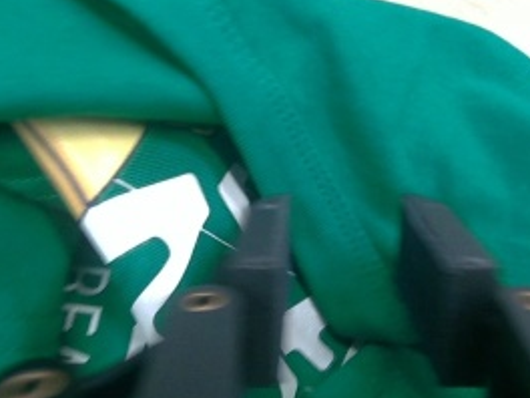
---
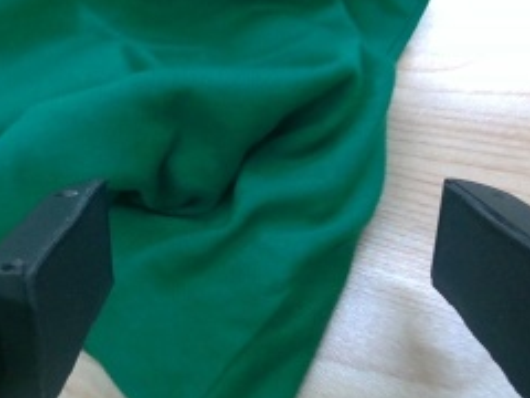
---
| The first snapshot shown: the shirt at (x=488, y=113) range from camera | 5 inches |
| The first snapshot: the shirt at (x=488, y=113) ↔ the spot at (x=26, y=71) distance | 4 inches |
